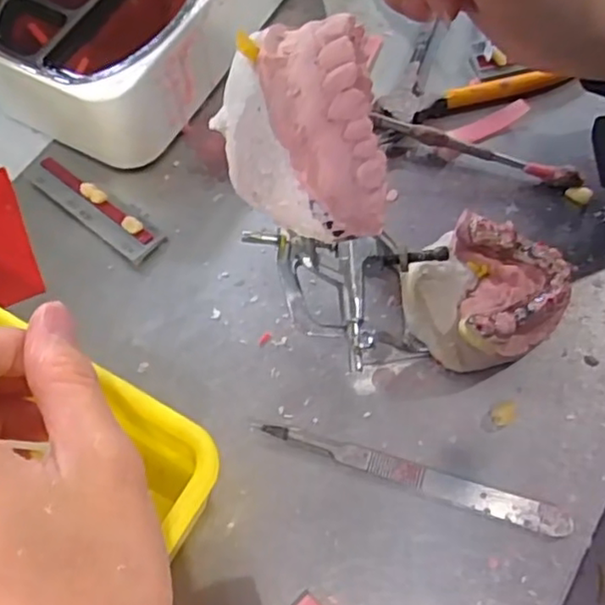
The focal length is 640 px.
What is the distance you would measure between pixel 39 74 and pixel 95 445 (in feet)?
0.664

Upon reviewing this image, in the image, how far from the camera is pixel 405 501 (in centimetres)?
26.5

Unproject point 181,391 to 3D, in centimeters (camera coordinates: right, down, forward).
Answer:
(-5.4, 4.0, 28.7)

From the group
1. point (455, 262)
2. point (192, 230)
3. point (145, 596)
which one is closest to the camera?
point (145, 596)

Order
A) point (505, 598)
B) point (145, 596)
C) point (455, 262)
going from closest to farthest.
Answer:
point (145, 596)
point (505, 598)
point (455, 262)

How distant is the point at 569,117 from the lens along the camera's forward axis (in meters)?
0.351

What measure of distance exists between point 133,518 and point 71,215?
200mm

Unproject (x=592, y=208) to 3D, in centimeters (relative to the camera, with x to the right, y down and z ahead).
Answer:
(14.6, -4.8, 32.4)

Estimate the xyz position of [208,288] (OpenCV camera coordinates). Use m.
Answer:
(-0.045, -0.007, 0.308)

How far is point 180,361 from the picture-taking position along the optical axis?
29.4 centimetres

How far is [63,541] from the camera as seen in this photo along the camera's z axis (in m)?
0.152

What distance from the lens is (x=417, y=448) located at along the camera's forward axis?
10.77 inches

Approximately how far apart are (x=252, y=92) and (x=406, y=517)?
183 millimetres

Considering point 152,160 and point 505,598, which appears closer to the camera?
point 505,598

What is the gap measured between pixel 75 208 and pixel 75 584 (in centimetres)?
21.8

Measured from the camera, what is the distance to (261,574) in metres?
0.256

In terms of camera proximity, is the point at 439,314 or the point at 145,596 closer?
the point at 145,596

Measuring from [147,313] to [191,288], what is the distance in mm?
24

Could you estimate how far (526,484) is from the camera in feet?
0.882

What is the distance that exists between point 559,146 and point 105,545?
29.6 centimetres

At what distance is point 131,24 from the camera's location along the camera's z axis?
0.328m

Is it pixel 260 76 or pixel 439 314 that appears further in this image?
pixel 439 314

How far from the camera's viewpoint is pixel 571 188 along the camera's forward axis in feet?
1.061
